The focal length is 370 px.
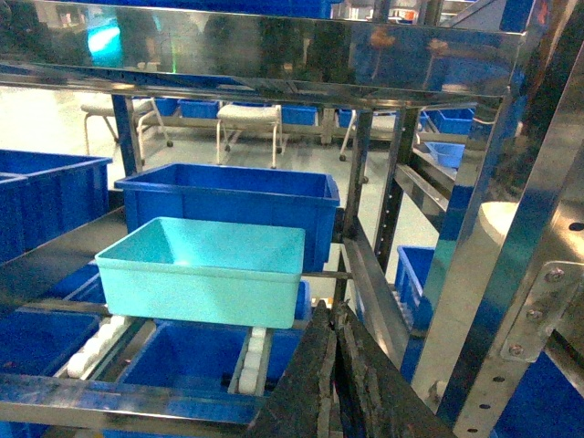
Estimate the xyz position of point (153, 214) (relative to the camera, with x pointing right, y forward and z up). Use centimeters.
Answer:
(-32.4, 81.3, 2.5)

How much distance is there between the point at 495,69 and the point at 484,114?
0.123 ft

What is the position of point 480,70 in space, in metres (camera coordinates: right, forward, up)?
(0.108, 0.218, 0.093)

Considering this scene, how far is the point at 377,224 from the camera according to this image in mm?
1127

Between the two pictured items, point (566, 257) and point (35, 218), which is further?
point (35, 218)

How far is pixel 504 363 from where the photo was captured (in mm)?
388

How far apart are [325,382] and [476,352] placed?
0.352 meters

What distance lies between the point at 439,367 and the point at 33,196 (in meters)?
0.877

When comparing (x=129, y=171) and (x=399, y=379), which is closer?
(x=399, y=379)

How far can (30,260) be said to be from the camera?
2.262 ft

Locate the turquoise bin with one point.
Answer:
[203,268]

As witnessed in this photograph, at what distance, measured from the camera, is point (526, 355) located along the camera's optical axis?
384 mm

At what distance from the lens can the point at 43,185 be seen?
0.842 metres

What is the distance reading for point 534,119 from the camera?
0.768 feet

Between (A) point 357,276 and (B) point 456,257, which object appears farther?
(A) point 357,276

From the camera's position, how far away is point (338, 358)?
8.5 cm

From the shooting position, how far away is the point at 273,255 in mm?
810

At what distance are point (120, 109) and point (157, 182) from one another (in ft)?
0.783
